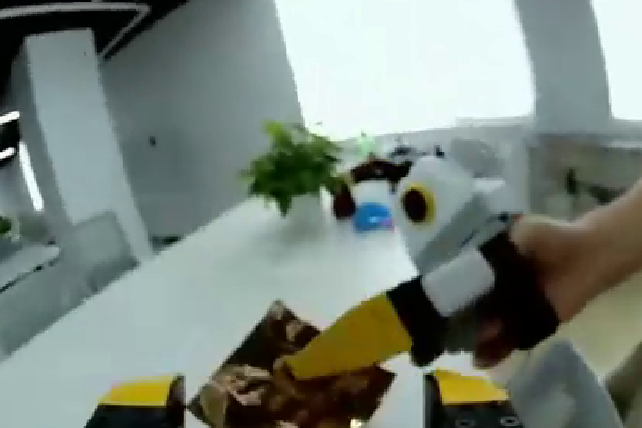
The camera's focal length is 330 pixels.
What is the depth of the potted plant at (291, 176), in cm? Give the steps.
Actual span ≈ 27.2 cm
Endpoints: (277, 204), (314, 133)
Span in pixels = √((314 − 277)² + (204 − 133)²) = 80 px
Depth = focal length × actual span ÷ span in pixels = 330 × 27.2 ÷ 80 = 112.2 cm
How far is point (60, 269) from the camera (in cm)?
101.4
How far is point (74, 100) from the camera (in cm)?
210.8
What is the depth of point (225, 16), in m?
2.271
